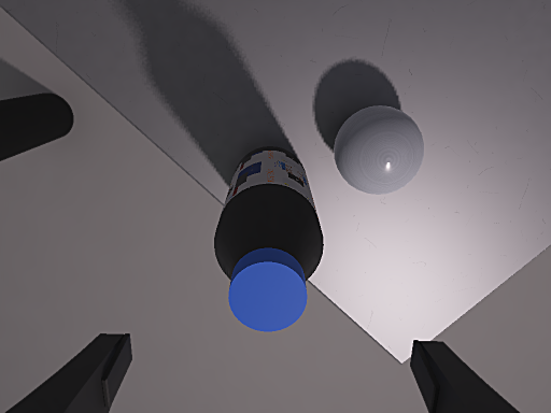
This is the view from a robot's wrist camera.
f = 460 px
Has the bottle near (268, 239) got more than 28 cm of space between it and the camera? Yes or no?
No.
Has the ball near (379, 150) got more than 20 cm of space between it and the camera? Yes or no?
Yes.
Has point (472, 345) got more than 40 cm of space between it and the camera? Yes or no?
Yes.
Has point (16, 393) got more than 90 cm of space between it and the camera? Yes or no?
Yes.
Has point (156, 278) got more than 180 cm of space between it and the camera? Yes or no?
No.
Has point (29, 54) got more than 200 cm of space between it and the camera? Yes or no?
No.
